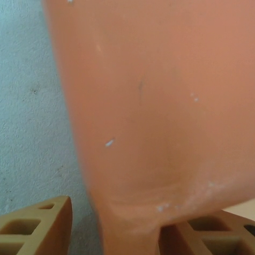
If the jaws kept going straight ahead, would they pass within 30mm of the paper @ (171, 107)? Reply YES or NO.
NO.
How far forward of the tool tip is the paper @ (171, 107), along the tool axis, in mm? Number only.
35
